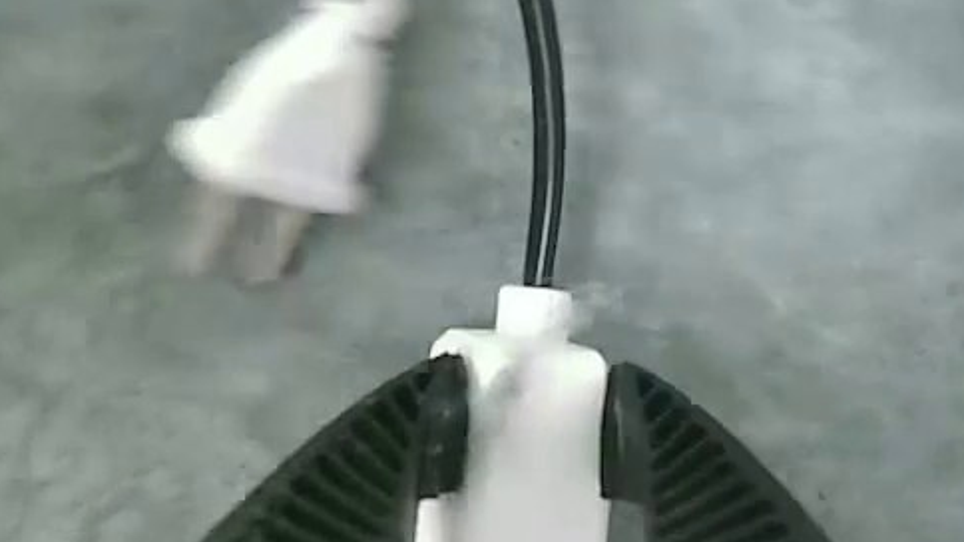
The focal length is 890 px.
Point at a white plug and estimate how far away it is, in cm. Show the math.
Position in the image: (281, 136)
Endpoints: (245, 56), (367, 158)
Span in pixels = √((367 - 245)² + (158 - 56)²) = 159 px
Actual span ≈ 2.3 cm
Depth = focal length · actual span / span in pixels = 890 · 2.3 / 159 = 12.9 cm
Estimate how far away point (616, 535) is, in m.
0.144
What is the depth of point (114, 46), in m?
0.135
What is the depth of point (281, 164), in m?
0.134
